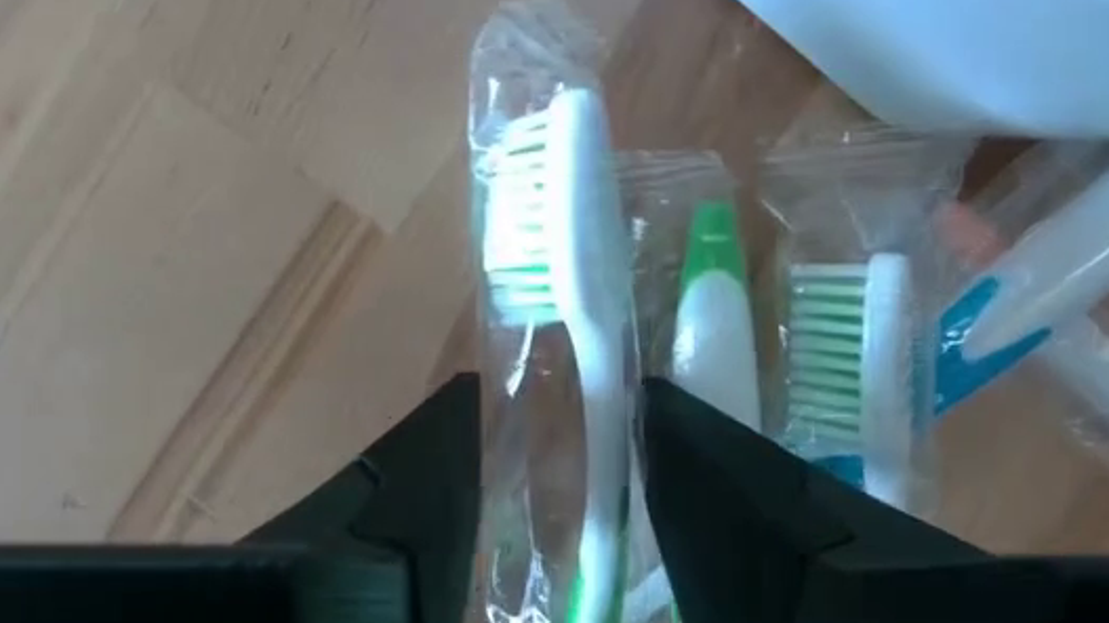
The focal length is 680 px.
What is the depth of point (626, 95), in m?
0.108
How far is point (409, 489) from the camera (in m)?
0.068
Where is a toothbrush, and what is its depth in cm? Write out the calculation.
Location: (1097, 240)
Edges: (1020, 241), (1077, 314)
Span in the image = sqrt((1077 - 1020)^2 + (314 - 241)^2) = 93 px
Actual span: about 1.4 cm
Depth = focal length * actual span / span in the image = 680 * 1.4 / 93 = 10.2 cm
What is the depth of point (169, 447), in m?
0.107
